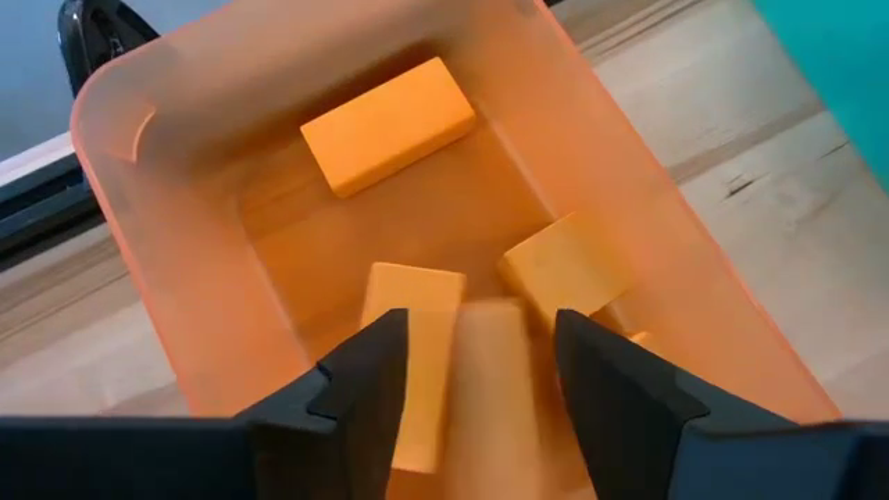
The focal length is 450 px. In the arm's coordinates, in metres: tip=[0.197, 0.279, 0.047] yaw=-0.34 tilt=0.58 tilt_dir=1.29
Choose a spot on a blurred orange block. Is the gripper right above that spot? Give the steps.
Blurred orange block: pixel (489, 403)
Spot straight below the gripper: (485, 337)
Gap right in the image ≈ 0.001 m
Gap up in the image ≈ -0.019 m
Image right, in the arm's axes = (cos(yaw), sin(yaw)) = (cos(-0.34), sin(-0.34)) = (0.943, -0.333)
Image up, in the arm's axes = (-sin(yaw), cos(yaw)) = (0.333, 0.943)
Move = gap right × image right + gap up × image up = 0.001 × (0.943, -0.333) + (-0.019) × (0.333, 0.943) = (-0.005, -0.018) m
New position = tip + move = (0.197, 0.279) + (-0.005, -0.018) = (0.192, 0.261) m
Distance to move = √((-0.005)² + (-0.018)²) = 0.019 m
Lined up (within 0.02 m)? 0.019 < 0.02, so yes
